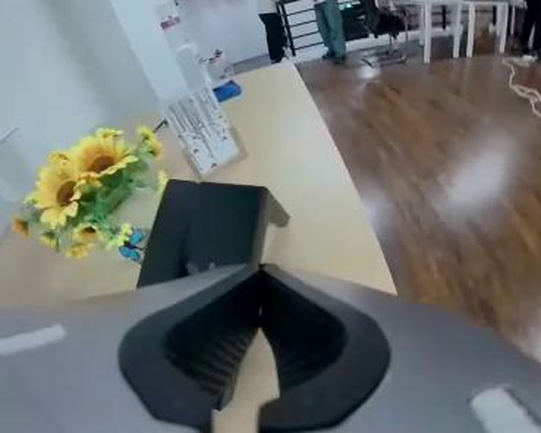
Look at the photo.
Looking through the camera, the black telephone at (207, 226) is about 18.8 centimetres away.
In terms of distance to the camera, between the surface at (326, 96) and the surface at (415, 278) the larger belongs to the surface at (326, 96).
The Euclidean distance from the surface at (409, 244) to the black telephone at (207, 226) measures 104.5 centimetres.
The estimated depth of the surface at (71, 178) from the camera is 19.9 centimetres.
The front-to-back separation from the surface at (396, 187) back to the surface at (427, 72) is 61.4 centimetres.
